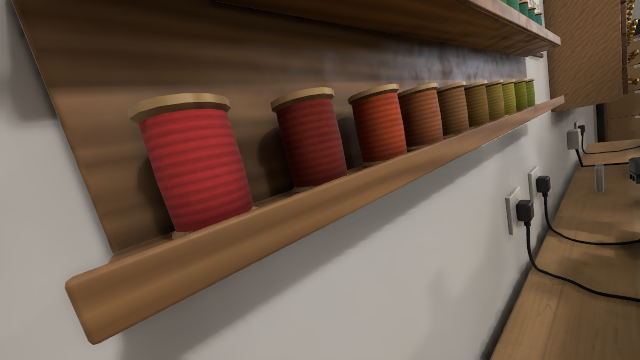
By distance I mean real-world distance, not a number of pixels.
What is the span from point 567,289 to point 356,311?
0.504m

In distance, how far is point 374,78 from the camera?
20.8cm

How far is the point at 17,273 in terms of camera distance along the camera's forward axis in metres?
0.091

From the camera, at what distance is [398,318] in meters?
0.243

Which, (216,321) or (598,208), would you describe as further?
(598,208)

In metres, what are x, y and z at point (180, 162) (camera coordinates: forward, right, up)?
(0.078, -0.049, 0.006)

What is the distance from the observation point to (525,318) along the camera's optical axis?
0.394 metres

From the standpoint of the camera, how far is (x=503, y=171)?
467mm

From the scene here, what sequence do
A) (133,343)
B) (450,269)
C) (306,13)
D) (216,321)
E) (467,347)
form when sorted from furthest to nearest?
(467,347) → (450,269) → (306,13) → (216,321) → (133,343)

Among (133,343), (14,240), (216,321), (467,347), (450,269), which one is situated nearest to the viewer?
(14,240)

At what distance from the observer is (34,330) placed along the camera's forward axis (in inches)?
3.68

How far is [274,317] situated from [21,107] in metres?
0.169

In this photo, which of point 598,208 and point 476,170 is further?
point 598,208

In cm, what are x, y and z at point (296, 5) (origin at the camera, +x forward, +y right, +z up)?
(14.5, -1.5, 11.3)

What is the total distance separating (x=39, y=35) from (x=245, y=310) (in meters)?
0.164

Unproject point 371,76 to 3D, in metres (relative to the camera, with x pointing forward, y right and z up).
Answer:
(0.205, 0.047, 0.094)

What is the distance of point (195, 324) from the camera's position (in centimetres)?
12.8

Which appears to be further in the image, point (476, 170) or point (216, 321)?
point (476, 170)

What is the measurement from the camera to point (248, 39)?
13.7 centimetres

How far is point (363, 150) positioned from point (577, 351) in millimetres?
468

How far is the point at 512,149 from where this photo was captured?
1.667 ft

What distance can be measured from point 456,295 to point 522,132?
1.581 ft

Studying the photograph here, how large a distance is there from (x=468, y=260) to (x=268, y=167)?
366mm
